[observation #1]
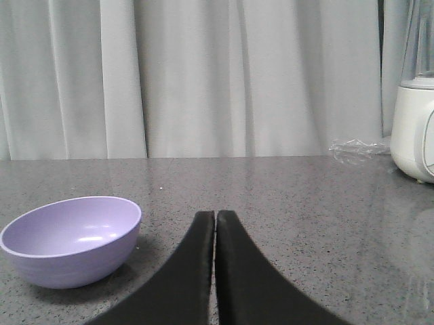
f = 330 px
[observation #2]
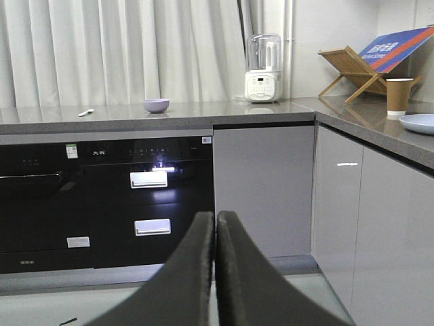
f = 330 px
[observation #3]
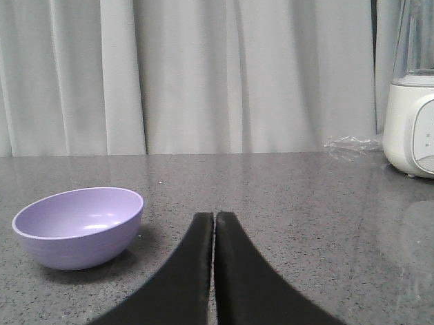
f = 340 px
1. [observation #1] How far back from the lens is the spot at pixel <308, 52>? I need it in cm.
75.9 cm
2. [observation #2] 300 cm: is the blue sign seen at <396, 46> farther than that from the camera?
No
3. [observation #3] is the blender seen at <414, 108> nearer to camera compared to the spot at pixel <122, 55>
Yes
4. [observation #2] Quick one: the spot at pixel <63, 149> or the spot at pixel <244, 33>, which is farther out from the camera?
The spot at pixel <244, 33>
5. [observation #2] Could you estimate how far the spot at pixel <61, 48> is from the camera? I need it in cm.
196.8 cm
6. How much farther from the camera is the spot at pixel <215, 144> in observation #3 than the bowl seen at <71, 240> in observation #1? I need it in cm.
45.0 cm
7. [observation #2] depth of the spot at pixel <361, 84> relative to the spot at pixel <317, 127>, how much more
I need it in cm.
38.1 cm
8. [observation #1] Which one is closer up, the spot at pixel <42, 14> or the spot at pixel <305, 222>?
The spot at pixel <305, 222>
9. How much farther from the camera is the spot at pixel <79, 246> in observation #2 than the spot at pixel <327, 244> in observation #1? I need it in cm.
118.6 cm
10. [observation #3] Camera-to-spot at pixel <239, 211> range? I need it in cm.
51.2 cm
